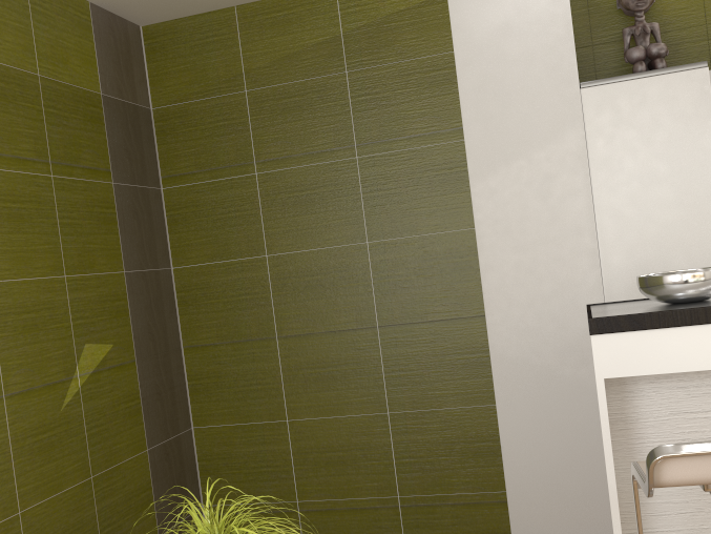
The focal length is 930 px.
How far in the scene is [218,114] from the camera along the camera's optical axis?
4703 millimetres

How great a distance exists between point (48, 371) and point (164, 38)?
200 centimetres

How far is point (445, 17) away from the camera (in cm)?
443

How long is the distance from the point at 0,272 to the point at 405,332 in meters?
1.97

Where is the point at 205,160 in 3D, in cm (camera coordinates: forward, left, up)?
(473, 77, 54)

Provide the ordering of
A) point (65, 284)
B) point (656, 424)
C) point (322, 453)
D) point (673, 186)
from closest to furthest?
point (656, 424) < point (65, 284) < point (673, 186) < point (322, 453)

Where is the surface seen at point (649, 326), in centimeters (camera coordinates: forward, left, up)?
(297, -91, -19)

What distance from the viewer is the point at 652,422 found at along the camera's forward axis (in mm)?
3177

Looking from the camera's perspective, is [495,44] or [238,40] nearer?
[495,44]

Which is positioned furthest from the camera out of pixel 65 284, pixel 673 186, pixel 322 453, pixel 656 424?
pixel 322 453

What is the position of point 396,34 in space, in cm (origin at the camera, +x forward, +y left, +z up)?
(449, -19, 110)

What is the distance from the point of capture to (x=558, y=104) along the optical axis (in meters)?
4.33

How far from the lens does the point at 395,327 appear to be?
4.53 m

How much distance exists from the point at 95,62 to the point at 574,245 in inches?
92.7

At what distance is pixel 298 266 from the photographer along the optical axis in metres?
4.63

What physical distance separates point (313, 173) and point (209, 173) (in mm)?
551

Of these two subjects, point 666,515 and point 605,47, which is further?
point 605,47

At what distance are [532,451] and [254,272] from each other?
1604 millimetres

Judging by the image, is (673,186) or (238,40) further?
(238,40)

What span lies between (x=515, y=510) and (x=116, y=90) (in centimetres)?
275

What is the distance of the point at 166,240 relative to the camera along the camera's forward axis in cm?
476

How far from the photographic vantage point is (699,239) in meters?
4.21

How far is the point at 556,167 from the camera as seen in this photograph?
4.34 m
